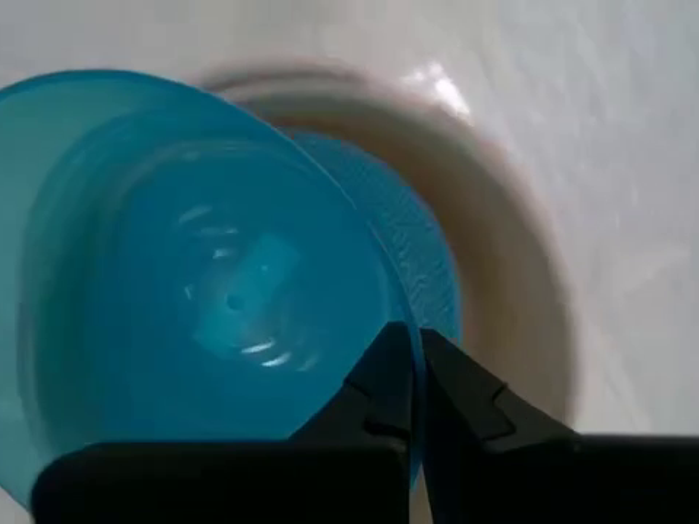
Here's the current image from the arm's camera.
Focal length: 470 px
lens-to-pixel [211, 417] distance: 149 millimeters
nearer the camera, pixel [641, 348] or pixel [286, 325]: Pixel [286, 325]
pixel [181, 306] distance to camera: 153 millimeters
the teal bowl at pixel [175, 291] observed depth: 152 millimeters
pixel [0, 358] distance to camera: 142 millimeters
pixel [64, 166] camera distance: 137 millimeters
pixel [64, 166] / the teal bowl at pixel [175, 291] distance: 48 millimeters
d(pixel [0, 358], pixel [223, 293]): 67 millimeters
